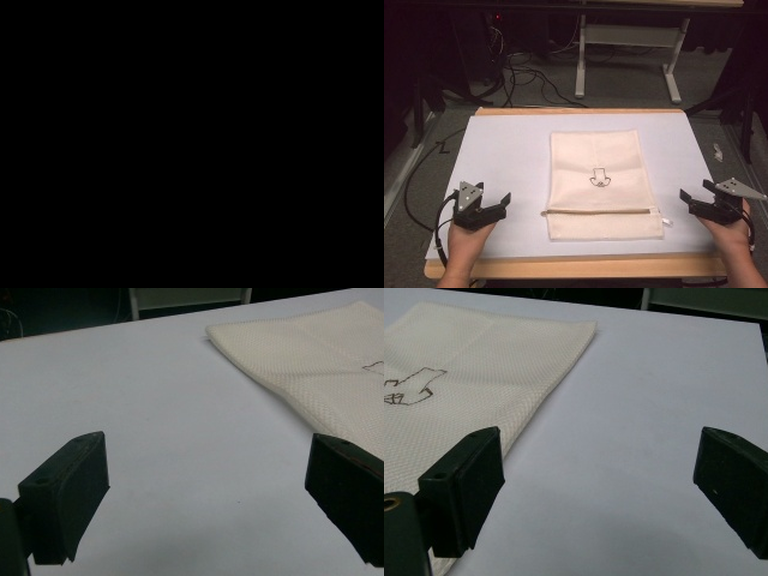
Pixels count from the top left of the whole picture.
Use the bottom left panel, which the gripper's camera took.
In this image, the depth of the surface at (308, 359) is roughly 32.2 centimetres.
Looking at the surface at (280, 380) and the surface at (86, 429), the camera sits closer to the surface at (86, 429).
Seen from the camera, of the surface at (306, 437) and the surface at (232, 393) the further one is the surface at (232, 393).
